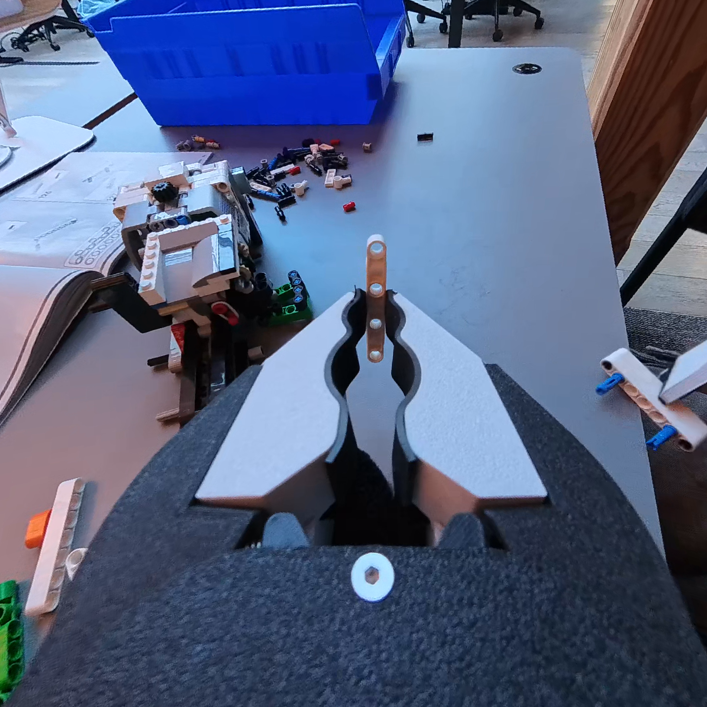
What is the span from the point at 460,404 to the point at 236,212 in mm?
209

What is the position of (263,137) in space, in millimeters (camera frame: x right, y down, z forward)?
(-99, -245, 385)

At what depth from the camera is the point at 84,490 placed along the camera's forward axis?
195 mm

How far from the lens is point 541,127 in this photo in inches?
12.84

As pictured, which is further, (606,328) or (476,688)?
(606,328)

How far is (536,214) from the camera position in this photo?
25.9 cm

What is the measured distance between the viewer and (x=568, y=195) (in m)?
0.266

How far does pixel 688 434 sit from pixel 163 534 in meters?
0.215

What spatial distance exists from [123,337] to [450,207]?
0.263 meters

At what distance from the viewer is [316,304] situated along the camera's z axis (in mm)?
242

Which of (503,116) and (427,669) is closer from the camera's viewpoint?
(427,669)

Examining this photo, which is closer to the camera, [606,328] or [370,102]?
[606,328]

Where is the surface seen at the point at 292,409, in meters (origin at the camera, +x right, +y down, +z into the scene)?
(-0.014, 0.012, 0.085)

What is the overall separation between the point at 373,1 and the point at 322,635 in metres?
0.612

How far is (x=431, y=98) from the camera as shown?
1.276 feet

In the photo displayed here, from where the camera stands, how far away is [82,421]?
0.217 metres

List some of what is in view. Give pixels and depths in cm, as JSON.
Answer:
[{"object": "grey table", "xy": [480, 233], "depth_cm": 25.7}, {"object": "wooden post", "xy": [682, 53], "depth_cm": 48.2}, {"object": "blue bin", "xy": [255, 53], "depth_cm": 33.1}, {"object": "open instruction booklet", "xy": [30, 278], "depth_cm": 25.8}, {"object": "thin tan beam", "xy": [376, 269], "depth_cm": 13.1}]

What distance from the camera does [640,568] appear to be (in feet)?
0.175
